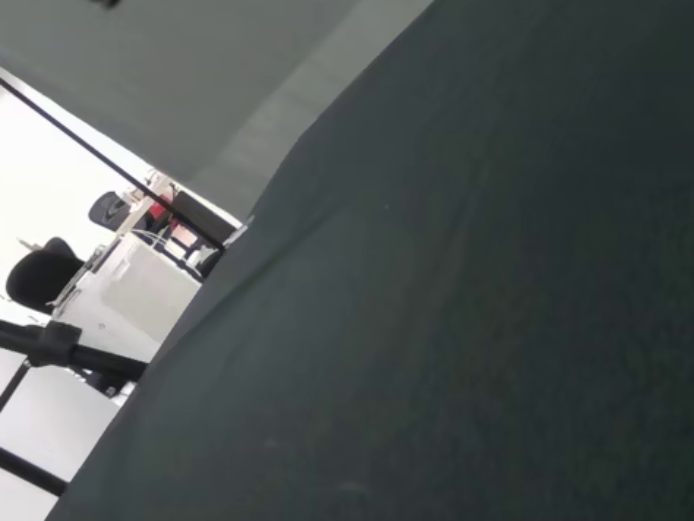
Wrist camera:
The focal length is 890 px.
Depth estimate for the point at (533, 113), please.
(A) 731 mm (B) 349 mm
B
What's farther from the viewpoint: the point at (573, 460) or the point at (438, 54)?
(A) the point at (438, 54) (B) the point at (573, 460)
A
What's the depth to the point at (347, 400)?
(A) 462 mm (B) 1046 mm (C) 307 mm (D) 695 mm
C
Can you measure the point at (347, 400) to the point at (554, 270)?
(A) 196 mm (B) 96 mm
B
Need to know the nearer one: the point at (554, 270) or the point at (472, 125).
(A) the point at (472, 125) (B) the point at (554, 270)
B
